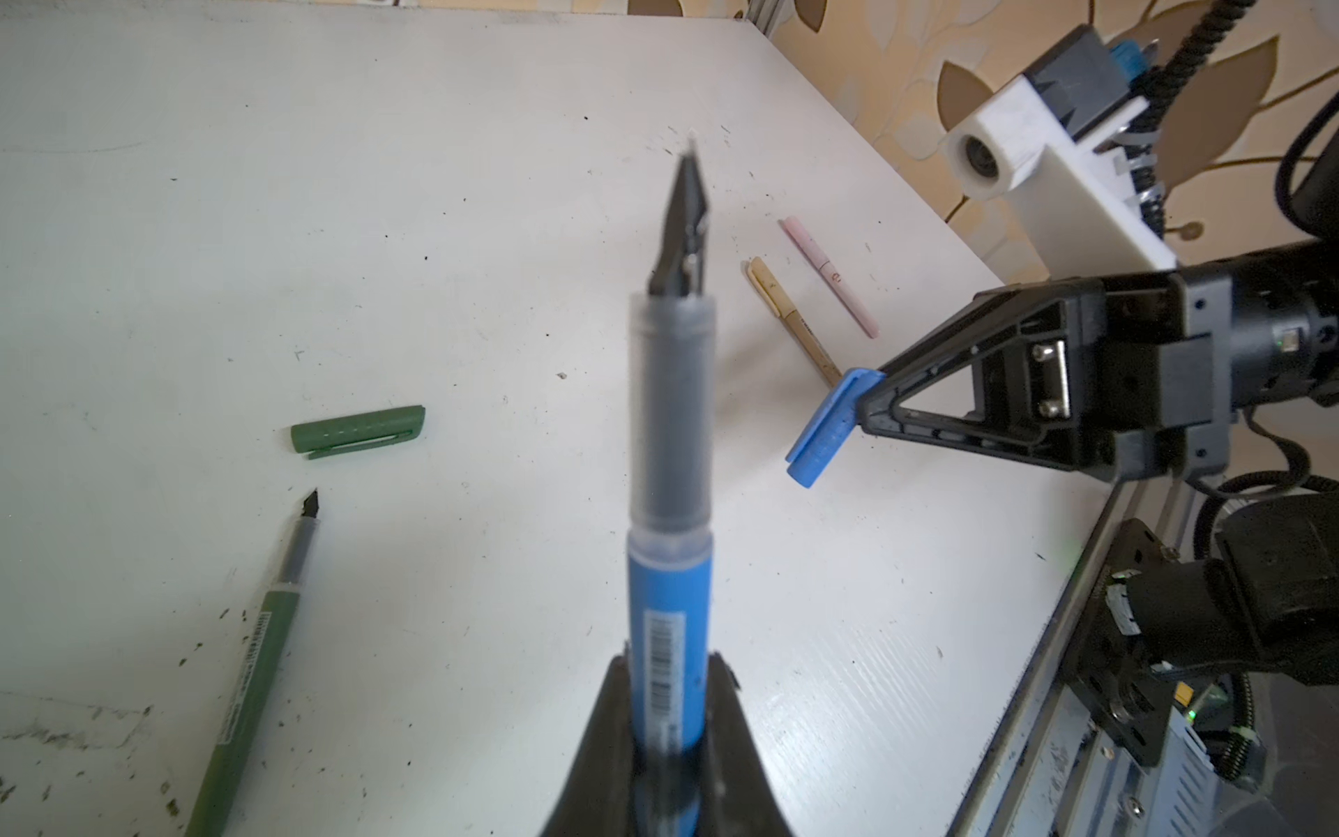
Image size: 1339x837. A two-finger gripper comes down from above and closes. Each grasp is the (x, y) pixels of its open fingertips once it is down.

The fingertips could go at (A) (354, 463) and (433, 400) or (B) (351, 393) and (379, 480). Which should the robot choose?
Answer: B

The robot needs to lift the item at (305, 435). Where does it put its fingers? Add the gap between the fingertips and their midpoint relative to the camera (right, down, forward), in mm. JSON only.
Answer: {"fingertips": [[360, 402], [370, 472]], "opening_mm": 39, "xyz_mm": [-157, 9, 241]}

